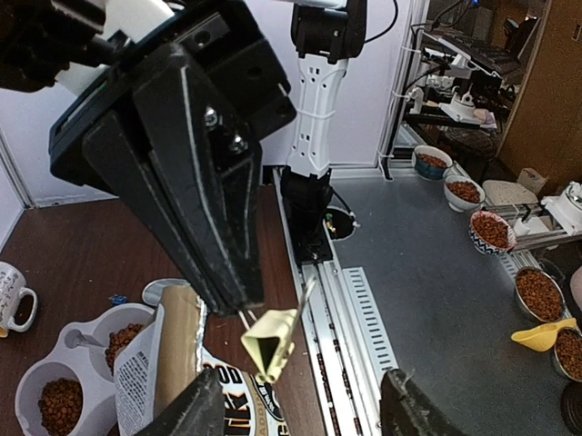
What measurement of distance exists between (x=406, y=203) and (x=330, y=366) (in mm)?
440

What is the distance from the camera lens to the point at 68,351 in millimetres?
334

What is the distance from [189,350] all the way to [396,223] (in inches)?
22.08

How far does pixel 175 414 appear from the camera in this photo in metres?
0.063

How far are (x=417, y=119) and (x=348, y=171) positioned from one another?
527 millimetres

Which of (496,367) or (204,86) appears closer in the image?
(204,86)

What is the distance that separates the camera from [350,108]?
2.228ft

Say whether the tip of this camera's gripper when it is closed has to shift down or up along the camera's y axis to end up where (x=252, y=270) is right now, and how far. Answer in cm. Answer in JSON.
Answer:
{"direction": "up", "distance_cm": 3.9}

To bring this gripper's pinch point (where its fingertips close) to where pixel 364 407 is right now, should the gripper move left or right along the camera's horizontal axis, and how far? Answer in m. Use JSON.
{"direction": "right", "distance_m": 0.090}

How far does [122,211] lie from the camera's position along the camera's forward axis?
2.049 feet

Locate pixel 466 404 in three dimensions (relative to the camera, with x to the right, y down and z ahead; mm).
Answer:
(256, 270, 365)

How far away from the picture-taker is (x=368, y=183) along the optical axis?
750 millimetres

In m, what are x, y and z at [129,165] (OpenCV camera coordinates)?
(-0.053, -0.019, 0.084)

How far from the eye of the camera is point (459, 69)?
2.074 feet

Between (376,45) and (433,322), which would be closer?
(433,322)

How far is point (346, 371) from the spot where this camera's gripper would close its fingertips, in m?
0.363

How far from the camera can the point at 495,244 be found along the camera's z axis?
545 mm

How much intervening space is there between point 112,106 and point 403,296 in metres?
0.518

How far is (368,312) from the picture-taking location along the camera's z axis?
487mm

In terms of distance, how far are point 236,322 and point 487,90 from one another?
4.368m

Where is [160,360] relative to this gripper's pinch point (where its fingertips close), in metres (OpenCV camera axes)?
(-0.082, 0.024, 0.061)

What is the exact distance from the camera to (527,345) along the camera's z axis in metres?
0.407

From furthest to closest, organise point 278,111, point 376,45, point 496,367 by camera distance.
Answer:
1. point 376,45
2. point 496,367
3. point 278,111

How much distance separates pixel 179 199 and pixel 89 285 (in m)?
0.543

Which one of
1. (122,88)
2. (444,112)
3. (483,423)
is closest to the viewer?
(122,88)

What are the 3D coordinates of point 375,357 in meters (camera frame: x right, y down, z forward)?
(0.116, 0.198, 0.428)
